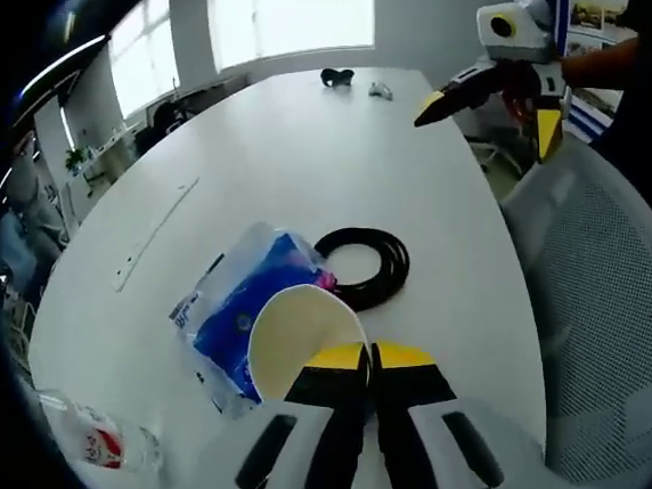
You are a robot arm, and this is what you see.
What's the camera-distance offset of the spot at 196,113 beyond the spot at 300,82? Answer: 98.7 cm
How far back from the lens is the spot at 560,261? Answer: 16.4 cm
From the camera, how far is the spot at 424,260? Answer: 24.9 cm
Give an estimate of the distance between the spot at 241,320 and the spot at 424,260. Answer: 19.6 cm
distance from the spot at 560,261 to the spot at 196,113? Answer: 291.1 cm
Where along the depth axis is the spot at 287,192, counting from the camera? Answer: 36.8 cm
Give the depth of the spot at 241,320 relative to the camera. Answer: 18.9 cm
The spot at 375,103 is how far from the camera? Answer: 65.2 cm
